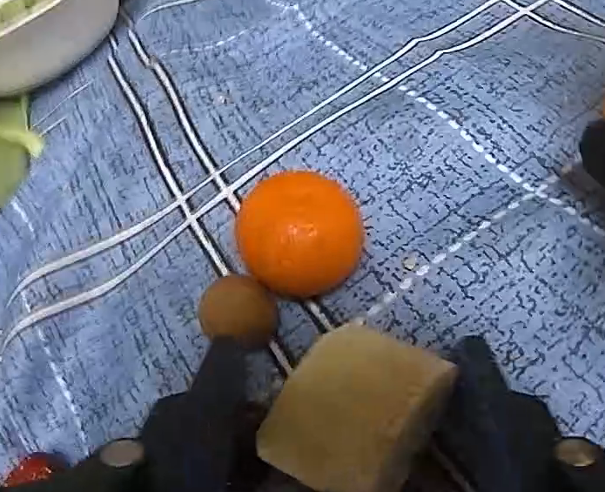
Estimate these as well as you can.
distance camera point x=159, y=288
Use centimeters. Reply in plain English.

Point x=159, y=288 appears at a camera distance of 17.3 cm.

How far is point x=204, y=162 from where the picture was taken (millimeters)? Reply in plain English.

In this image, the depth of point x=204, y=162 is roughly 199 mm.

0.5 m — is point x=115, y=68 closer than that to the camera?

Yes.

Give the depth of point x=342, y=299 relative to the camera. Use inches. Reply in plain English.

Point x=342, y=299 lies at roughly 5.9 in from the camera.

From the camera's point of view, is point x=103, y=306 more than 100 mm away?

Yes.

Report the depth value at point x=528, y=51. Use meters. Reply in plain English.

Point x=528, y=51 sits 0.179 m from the camera.

